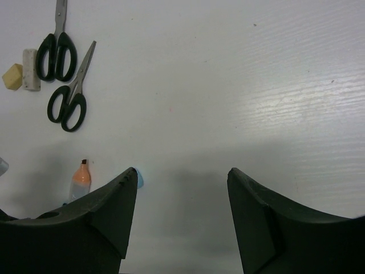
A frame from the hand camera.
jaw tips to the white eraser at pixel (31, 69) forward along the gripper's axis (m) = 0.183
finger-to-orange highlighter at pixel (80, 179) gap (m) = 0.174
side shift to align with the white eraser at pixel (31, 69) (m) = 0.200 left
